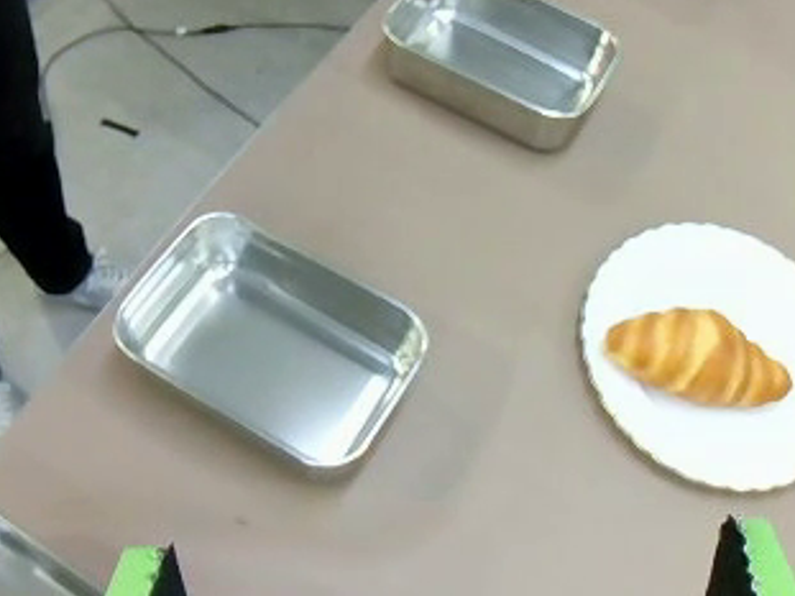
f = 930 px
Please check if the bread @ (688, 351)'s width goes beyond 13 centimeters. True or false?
False.
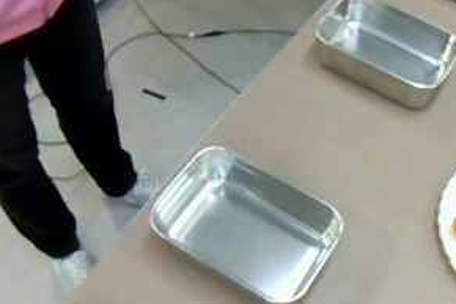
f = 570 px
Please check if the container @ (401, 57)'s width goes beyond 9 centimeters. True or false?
True.
